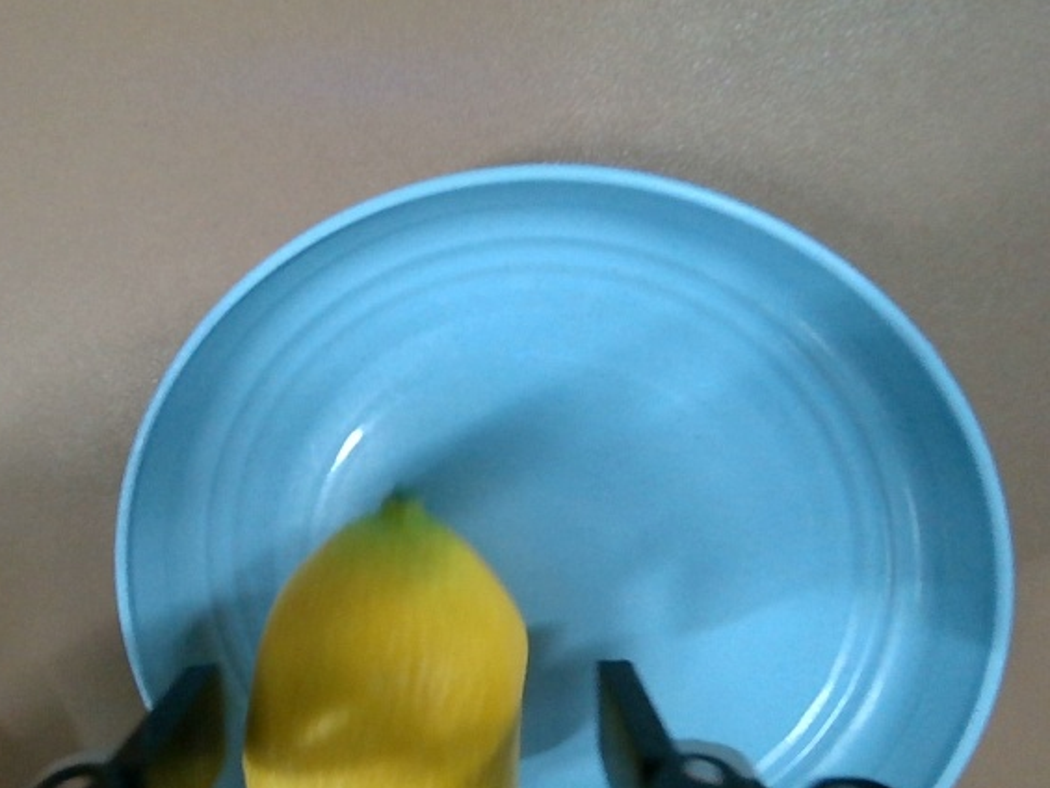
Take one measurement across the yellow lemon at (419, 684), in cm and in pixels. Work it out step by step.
True size: about 5.4 cm
Endpoints: (254, 671), (523, 693)
Size in the image = sqrt((523 - 254)^2 + (693 - 671)^2) = 270 px
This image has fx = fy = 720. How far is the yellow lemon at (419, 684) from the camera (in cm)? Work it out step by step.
Depth = focal length * true size / size in the image = 720 * 5.4 / 270 = 14.4 cm
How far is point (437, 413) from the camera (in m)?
0.174
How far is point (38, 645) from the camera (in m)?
0.218
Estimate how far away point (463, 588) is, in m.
0.150
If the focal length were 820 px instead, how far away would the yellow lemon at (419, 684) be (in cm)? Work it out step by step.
Depth = focal length * true size / size in the image = 820 * 5.4 / 270 = 16.4 cm
